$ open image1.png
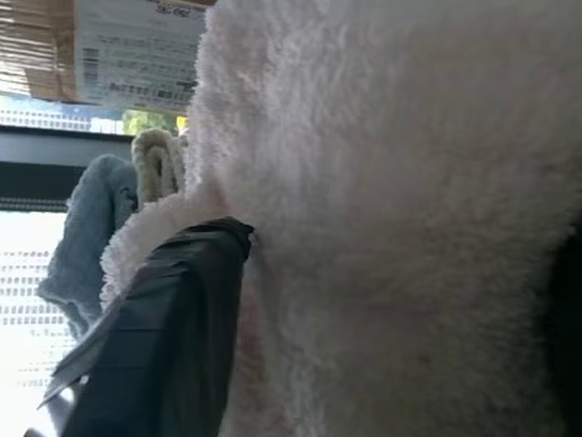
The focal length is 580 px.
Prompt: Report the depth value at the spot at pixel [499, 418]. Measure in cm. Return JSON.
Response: {"estimate_cm": 8.4}

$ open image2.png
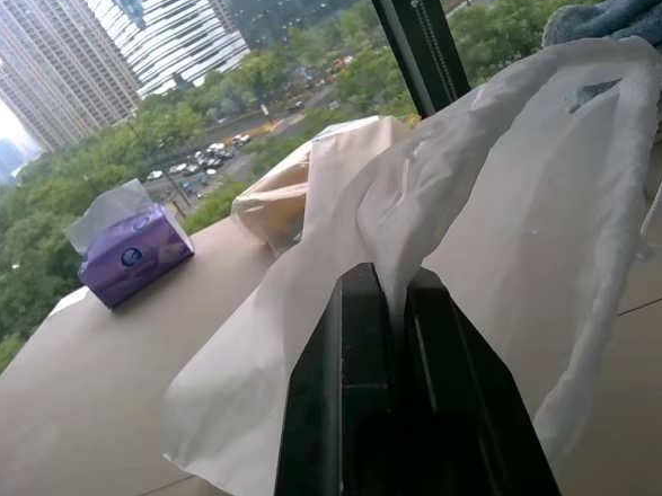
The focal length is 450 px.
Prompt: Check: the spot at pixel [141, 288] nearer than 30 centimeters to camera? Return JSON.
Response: {"estimate": false}

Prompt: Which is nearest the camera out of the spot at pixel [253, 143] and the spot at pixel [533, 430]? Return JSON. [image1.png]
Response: {"estimate": "spot at pixel [533, 430]"}

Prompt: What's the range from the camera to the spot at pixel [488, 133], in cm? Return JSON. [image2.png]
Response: {"estimate_cm": 9.5}

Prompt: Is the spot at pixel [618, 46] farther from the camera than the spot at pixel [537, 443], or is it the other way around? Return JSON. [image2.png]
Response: {"estimate": "spot at pixel [618, 46]"}

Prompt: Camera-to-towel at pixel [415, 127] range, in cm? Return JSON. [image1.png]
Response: {"estimate_cm": 7.9}

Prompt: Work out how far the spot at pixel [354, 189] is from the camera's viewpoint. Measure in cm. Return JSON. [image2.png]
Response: {"estimate_cm": 13.1}

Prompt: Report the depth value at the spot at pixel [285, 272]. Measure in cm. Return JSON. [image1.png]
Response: {"estimate_cm": 10.2}

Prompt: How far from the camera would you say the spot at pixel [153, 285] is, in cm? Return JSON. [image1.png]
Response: {"estimate_cm": 7.5}

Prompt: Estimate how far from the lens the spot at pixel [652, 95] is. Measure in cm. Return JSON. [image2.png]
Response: {"estimate_cm": 10.8}

